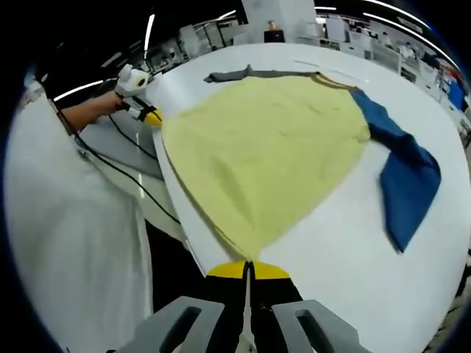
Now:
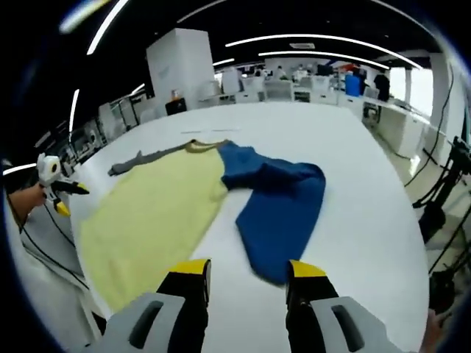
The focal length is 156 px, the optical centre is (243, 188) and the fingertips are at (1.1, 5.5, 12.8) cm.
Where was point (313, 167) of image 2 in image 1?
[432, 159]
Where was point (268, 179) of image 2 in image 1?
[408, 150]
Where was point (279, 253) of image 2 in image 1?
[407, 222]
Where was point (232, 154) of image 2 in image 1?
[367, 105]
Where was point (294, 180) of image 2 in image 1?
[421, 162]
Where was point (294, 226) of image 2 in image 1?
[417, 203]
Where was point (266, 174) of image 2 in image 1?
[408, 145]
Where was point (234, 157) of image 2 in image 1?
[369, 108]
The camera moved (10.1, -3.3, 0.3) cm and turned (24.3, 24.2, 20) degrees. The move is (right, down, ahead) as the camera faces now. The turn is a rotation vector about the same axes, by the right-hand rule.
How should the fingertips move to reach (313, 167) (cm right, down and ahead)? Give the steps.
In image 1: (432, 159)
Lens distortion: too large to triangulate
Depth by eye ≈ 23.1 cm
Right of the camera ≈ 11.3 cm
Down from the camera ≈ -3.5 cm
From the fingertips = (right, down, depth) − fingertips = (11.3, -3.5, 23.1) − (1.1, 5.5, 12.8) = (10.2, -9.0, 10.3) cm
Between the fingers? no
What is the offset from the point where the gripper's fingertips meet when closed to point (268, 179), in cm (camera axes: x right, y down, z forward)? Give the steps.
In image 1: (408, 150)
Lens distortion: too large to triangulate
Depth by eye ≈ 23.4 cm
Right of the camera = (x − centre x) × depth ÷ focal length = (268 − 243) × 23.4 ÷ 156 = 3.8 cm
Down from the camera = (y − centre y) × depth ÷ focal length = (179 − 188) × 23.4 ÷ 156 = -1.3 cm
From the fingertips = (right, down, depth) − fingertips = (3.8, -1.3, 23.4) − (1.1, 5.5, 12.8) = (2.7, -6.8, 10.6) cm
Between the fingers? no
